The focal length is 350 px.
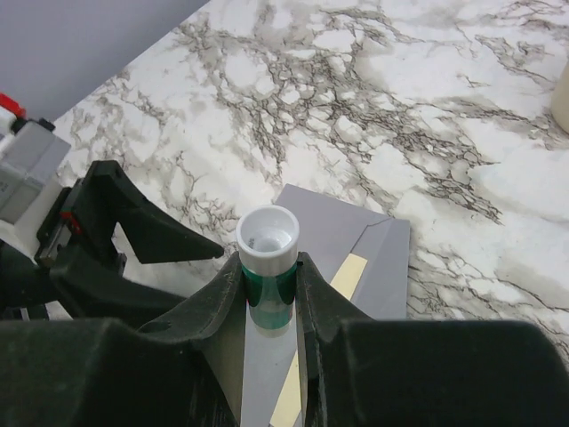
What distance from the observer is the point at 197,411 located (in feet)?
0.22

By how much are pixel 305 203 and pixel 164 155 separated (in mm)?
202

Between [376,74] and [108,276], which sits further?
[376,74]

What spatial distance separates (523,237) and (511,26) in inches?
9.50

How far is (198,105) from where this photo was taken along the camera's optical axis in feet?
1.49

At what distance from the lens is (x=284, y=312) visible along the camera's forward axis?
0.450ft

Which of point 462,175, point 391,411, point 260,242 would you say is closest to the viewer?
point 391,411

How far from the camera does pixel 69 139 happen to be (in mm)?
509

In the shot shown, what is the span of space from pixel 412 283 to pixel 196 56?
0.44m

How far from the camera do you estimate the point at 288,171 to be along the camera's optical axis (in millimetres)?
360

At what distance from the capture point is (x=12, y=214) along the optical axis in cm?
18.1

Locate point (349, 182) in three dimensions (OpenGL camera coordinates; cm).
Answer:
(6.0, 3.1, -33.2)

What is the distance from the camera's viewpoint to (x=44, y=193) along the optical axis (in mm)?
211

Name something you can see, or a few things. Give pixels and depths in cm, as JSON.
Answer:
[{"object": "envelope", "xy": [342, 222], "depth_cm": 31.5}, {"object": "letter", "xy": [349, 276], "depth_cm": 29.1}]

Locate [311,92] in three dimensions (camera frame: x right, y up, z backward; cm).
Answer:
(2.8, 14.1, -40.2)

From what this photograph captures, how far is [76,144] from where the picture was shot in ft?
1.63

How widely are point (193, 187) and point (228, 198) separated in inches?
2.03

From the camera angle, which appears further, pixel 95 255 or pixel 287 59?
pixel 287 59
